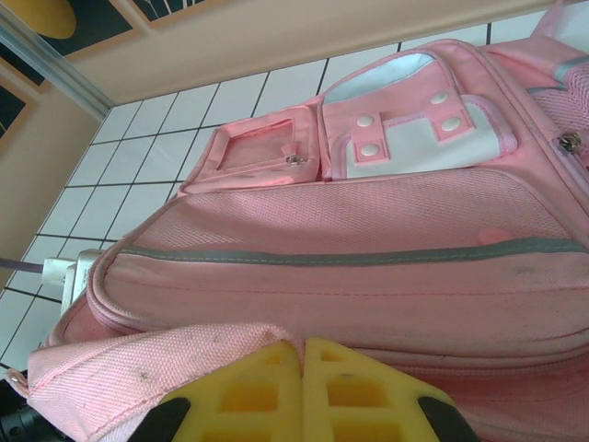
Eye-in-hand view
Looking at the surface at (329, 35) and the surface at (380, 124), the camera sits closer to the surface at (380, 124).
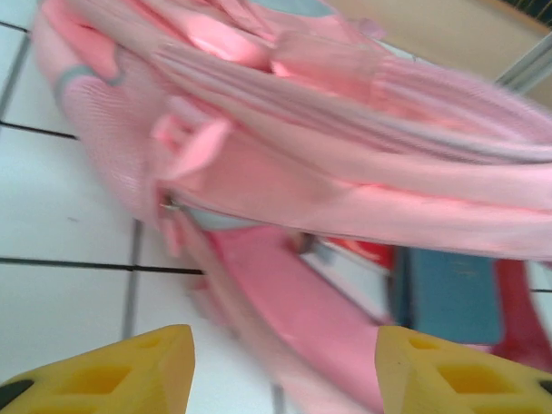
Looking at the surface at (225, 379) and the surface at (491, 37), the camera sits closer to the surface at (225, 379).
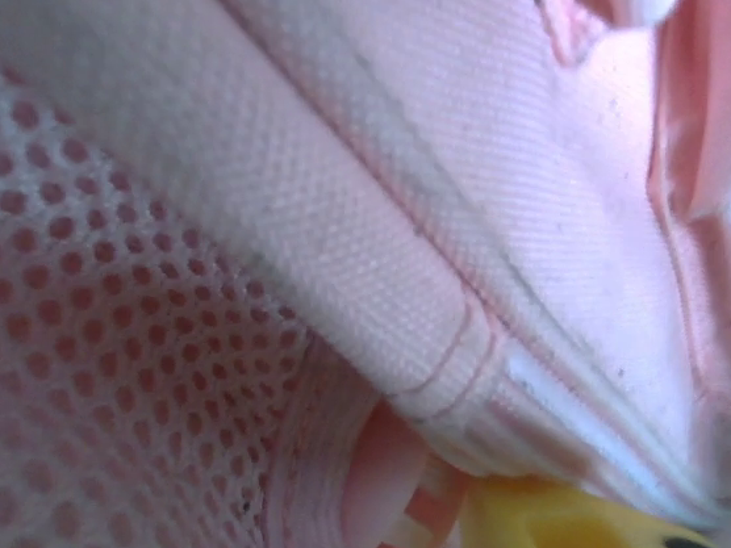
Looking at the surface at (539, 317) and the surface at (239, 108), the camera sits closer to the surface at (239, 108).
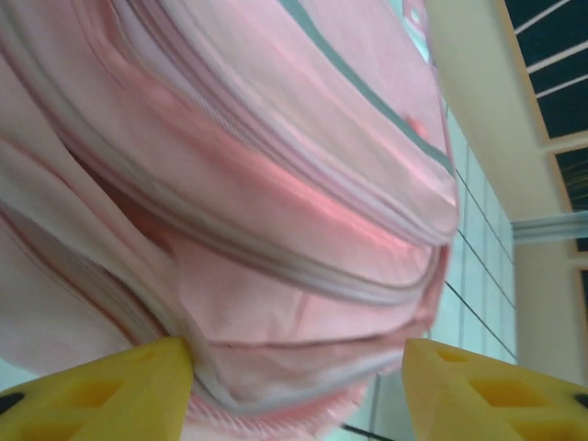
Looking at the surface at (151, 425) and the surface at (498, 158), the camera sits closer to the surface at (151, 425).
